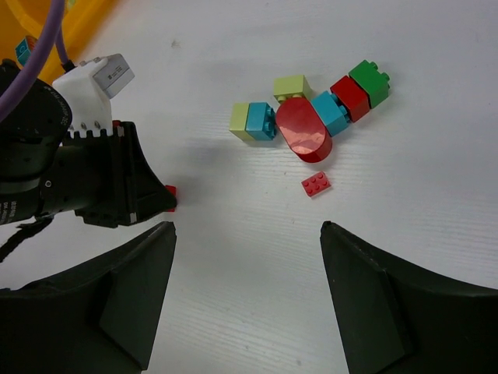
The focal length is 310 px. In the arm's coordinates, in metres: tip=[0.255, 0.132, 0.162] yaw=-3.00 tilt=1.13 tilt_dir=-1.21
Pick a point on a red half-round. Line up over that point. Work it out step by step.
Red half-round: pixel (303, 130)
Spot straight below the gripper: (321, 242)
Offset right in the image ~ -0.004 m
Offset up in the image ~ 0.104 m
Image right, in the arm's axes = (cos(yaw), sin(yaw)) = (cos(-3.00), sin(-3.00)) = (-0.990, -0.141)
Image up, in the arm's axes = (-sin(yaw), cos(yaw)) = (0.141, -0.990)
Move = offset right * image right + offset up * image up = -0.004 * (-0.990, -0.141) + 0.104 * (0.141, -0.990) = (0.019, -0.102) m
New position = tip + move = (0.255, 0.132) + (0.019, -0.102) = (0.274, 0.030) m
Distance to move = sqrt(0.019**2 + (-0.102)**2) = 0.104 m
Lined up to begin with (within 0.02 m)? 0.104 >= 0.02, so no
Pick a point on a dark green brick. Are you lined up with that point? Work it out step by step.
Dark green brick: pixel (374, 82)
Spot straight below the gripper: (321, 242)
Offset right in the image ~ 0.062 m
Offset up in the image ~ 0.138 m
Image right, in the arm's axes = (cos(yaw), sin(yaw)) = (cos(-3.00), sin(-3.00)) = (-0.990, -0.141)
Image up, in the arm's axes = (-sin(yaw), cos(yaw)) = (0.141, -0.990)
Move = offset right * image right + offset up * image up = 0.062 * (-0.990, -0.141) + 0.138 * (0.141, -0.990) = (-0.042, -0.145) m
New position = tip + move = (0.255, 0.132) + (-0.042, -0.145) = (0.213, -0.013) m
Distance to move = sqrt((-0.042)**2 + (-0.145)**2) = 0.151 m
Lined up (within 0.02 m)? 0.151 >= 0.02, so no
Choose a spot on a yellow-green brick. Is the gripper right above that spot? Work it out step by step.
Yellow-green brick: pixel (241, 108)
Spot straight below the gripper: (321, 242)
Offset right in the image ~ -0.070 m
Offset up in the image ~ 0.140 m
Image right, in the arm's axes = (cos(yaw), sin(yaw)) = (cos(-3.00), sin(-3.00)) = (-0.990, -0.141)
Image up, in the arm's axes = (-sin(yaw), cos(yaw)) = (0.141, -0.990)
Move = offset right * image right + offset up * image up = -0.070 * (-0.990, -0.141) + 0.140 * (0.141, -0.990) = (0.089, -0.129) m
New position = tip + move = (0.255, 0.132) + (0.089, -0.129) = (0.344, 0.003) m
Distance to move = sqrt(0.089**2 + (-0.129)**2) = 0.157 m
Lined up (within 0.02 m)? 0.157 >= 0.02, so no
